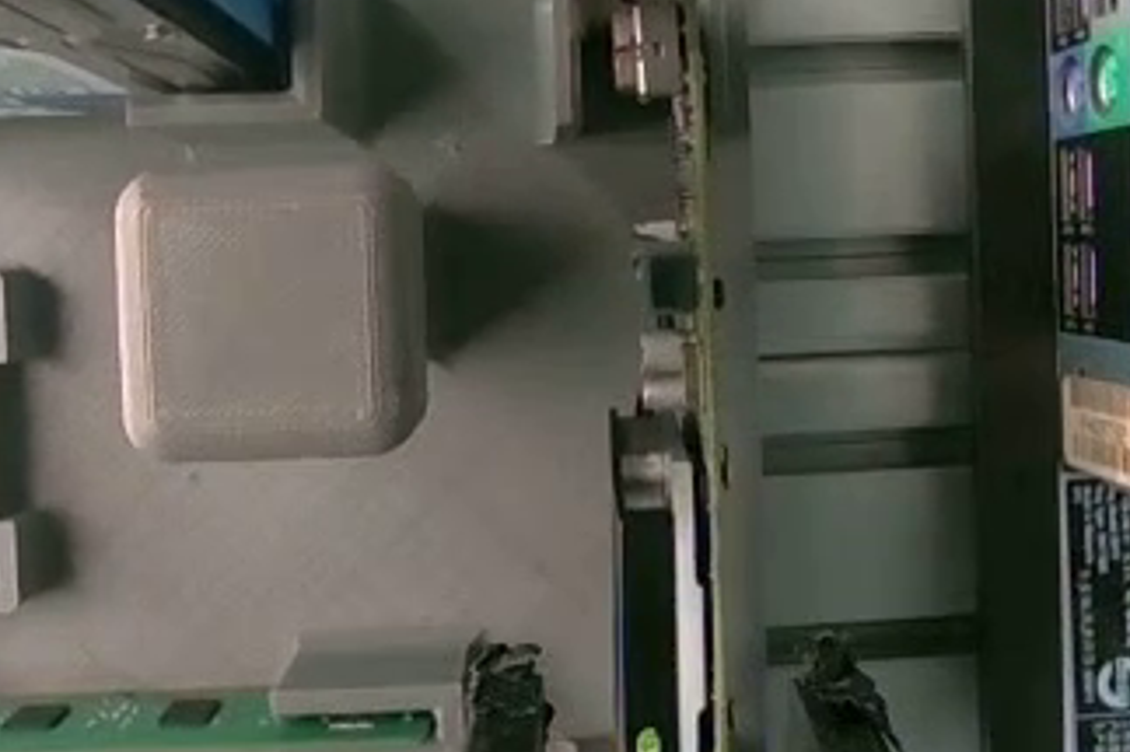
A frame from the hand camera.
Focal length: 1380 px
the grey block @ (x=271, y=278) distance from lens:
0.134 metres
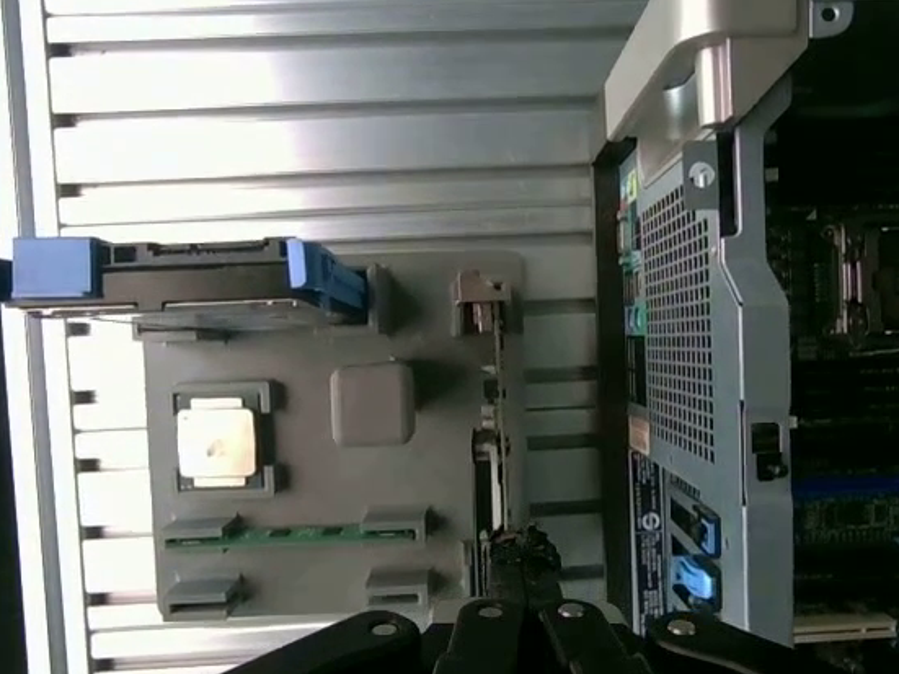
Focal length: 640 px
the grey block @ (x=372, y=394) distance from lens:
0.232 metres
